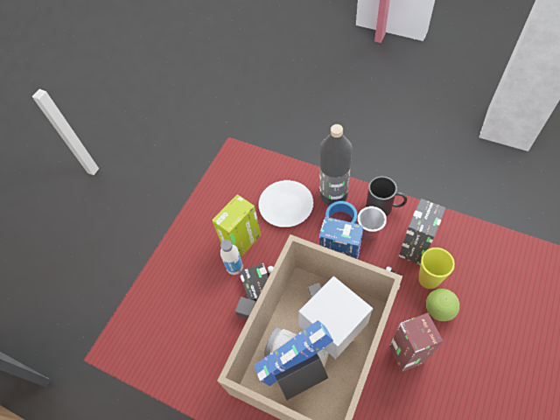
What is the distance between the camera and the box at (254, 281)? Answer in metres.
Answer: 1.32m.
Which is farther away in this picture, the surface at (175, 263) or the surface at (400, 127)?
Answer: The surface at (400, 127).
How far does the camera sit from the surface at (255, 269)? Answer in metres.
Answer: 1.34m.
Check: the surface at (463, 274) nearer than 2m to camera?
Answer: Yes.
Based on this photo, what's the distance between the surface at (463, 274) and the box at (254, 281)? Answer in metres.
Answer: 0.59m.
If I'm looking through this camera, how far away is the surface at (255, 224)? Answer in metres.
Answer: 1.35m.
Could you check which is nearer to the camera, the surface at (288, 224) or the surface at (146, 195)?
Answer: The surface at (288, 224).
